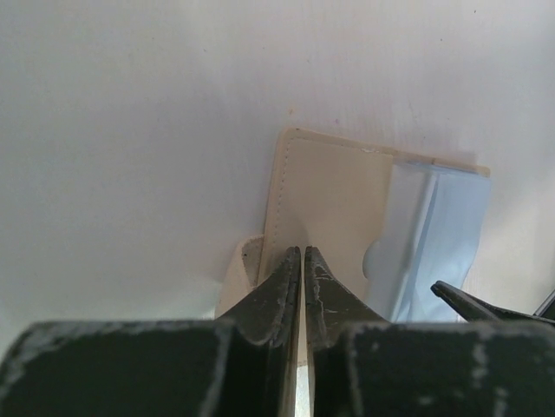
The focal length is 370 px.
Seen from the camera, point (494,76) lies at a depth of 8.5 inches.
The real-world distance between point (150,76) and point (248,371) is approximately 3.6 inches.
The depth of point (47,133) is 3.9 inches.
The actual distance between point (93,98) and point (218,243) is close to 2.4 inches.
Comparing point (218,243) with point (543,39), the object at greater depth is point (543,39).
